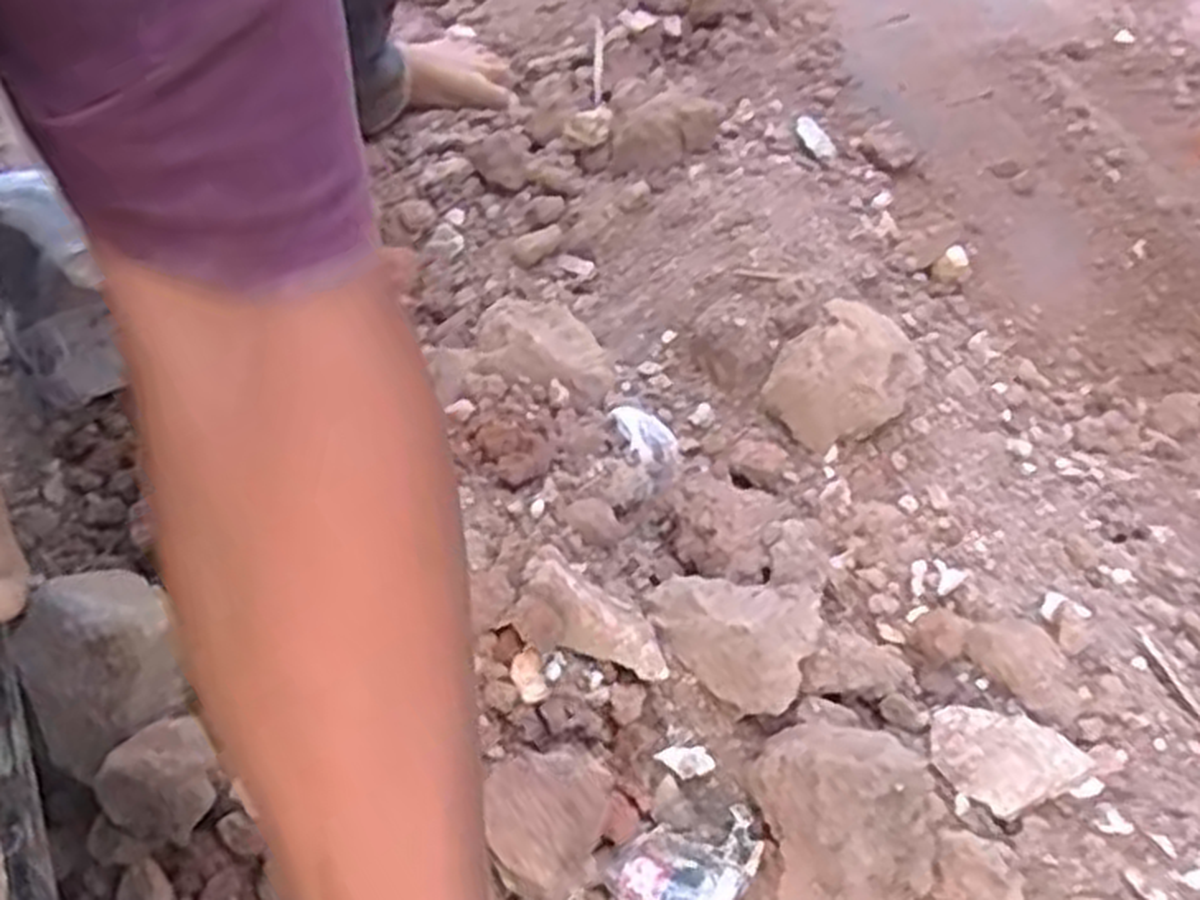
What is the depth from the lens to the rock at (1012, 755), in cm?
59.0
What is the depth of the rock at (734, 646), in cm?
60.6
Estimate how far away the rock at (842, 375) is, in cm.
73.4
